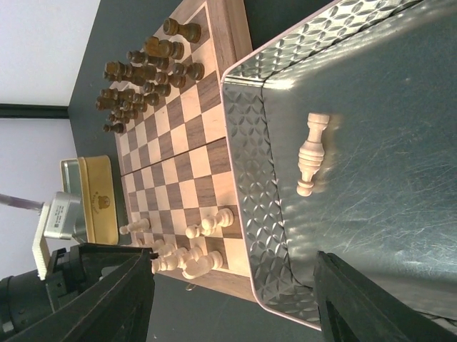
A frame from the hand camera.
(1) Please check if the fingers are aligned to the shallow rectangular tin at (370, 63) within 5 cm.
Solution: Nope
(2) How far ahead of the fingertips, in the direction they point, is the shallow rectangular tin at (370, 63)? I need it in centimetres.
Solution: 10.7 cm
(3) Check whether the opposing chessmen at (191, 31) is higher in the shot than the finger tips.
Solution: Yep
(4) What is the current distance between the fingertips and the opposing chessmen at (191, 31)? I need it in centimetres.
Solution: 22.2 cm
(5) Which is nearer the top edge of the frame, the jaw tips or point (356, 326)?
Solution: The jaw tips
